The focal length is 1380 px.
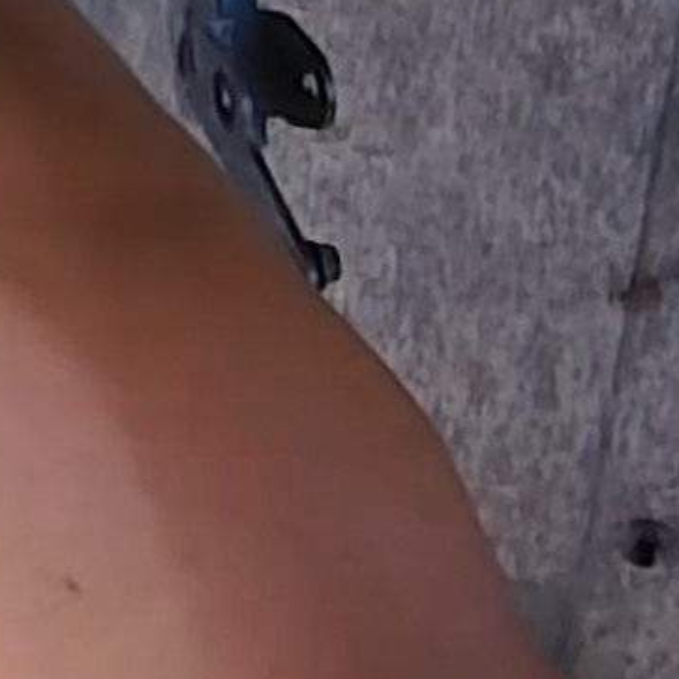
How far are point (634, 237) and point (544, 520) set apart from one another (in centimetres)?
11.3

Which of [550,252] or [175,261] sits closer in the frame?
[175,261]

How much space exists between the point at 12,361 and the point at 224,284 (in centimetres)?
2.6

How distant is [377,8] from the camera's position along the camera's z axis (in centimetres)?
48.8

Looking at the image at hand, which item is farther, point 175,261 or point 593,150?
point 593,150

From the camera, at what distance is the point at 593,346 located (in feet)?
1.67

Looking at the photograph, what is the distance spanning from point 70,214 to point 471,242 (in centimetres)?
33.9

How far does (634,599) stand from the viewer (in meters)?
0.53

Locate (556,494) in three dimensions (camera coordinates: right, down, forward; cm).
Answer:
(8.1, 5.8, 52.1)

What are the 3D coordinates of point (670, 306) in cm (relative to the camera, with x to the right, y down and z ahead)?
(12.1, -1.1, 49.9)

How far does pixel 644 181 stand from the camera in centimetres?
48.9

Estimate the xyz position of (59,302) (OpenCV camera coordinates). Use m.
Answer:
(-0.033, -0.005, 0.174)

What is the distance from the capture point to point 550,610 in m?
0.53

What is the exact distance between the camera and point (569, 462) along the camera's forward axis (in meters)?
0.52

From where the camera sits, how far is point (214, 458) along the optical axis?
6.74 inches

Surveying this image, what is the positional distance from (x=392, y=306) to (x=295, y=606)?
34.6cm

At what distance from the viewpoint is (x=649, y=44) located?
0.48 metres

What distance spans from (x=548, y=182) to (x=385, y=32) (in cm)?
8.0

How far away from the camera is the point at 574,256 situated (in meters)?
0.50
